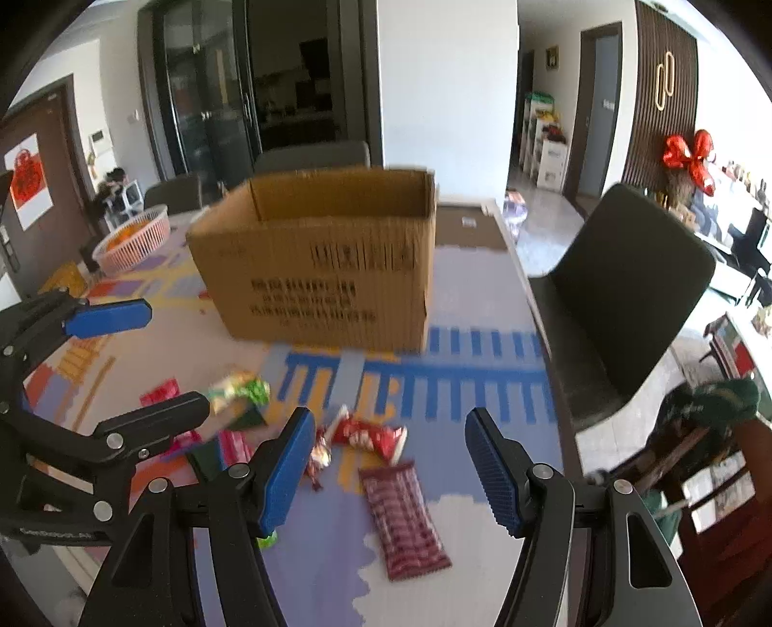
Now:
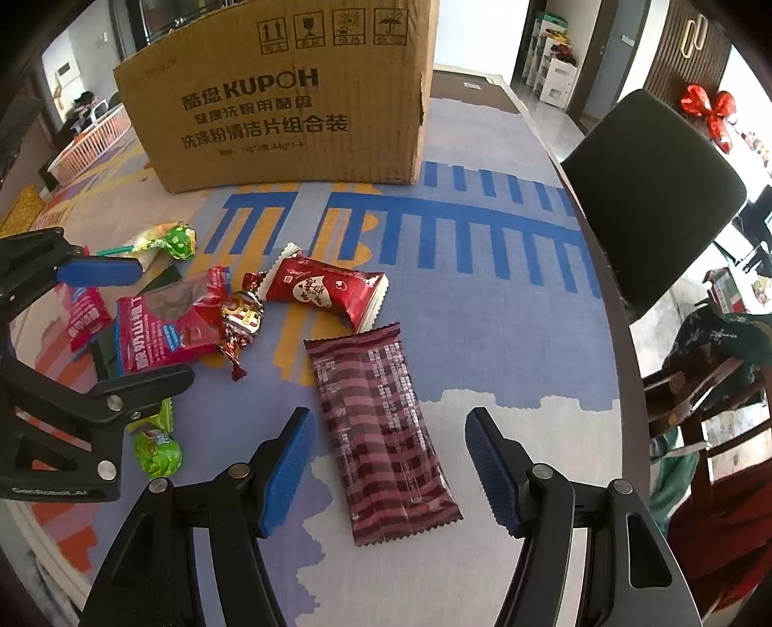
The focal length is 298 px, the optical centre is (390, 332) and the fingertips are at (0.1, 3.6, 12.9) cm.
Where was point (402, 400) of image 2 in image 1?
[416, 502]
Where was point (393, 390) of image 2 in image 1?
[411, 497]
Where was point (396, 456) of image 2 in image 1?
[413, 532]
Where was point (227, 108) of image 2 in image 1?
[288, 295]
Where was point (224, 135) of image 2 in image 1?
[284, 311]
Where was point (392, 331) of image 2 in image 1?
[410, 463]
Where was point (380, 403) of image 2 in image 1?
[404, 504]
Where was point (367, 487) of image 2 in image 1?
[396, 549]
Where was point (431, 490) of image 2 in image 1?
[433, 550]
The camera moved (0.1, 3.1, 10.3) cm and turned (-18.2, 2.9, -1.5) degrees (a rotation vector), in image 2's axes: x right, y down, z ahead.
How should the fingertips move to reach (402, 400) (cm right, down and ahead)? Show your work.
In image 1: (416, 502)
Lens distortion: too large to triangulate
Depth by eye ≈ 12.5 cm
Right of the camera = (x - centre x) × depth / focal length = (402 - 390) × 12.5 / 298 = 0.5 cm
Down from the camera = (y - centre y) × depth / focal length = (400 - 332) × 12.5 / 298 = 2.9 cm
From the fingertips = (right, down, depth) - fingertips = (0.5, 2.9, 12.5) - (0.1, 3.6, 12.9) = (0.4, -0.7, -0.4) cm
Between the fingers? yes
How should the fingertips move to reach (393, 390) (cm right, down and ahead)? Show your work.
In image 1: (411, 497)
Lens distortion: too large to triangulate
Depth by eye ≈ 12.7 cm
Right of the camera = (x - centre x) × depth / focal length = (393 - 390) × 12.7 / 298 = 0.1 cm
Down from the camera = (y - centre y) × depth / focal length = (390 - 332) × 12.7 / 298 = 2.5 cm
From the fingertips = (right, down, depth) - fingertips = (0.1, 2.5, 12.7) - (0.1, 3.6, 12.9) = (0.0, -1.1, -0.2) cm
Between the fingers? maybe
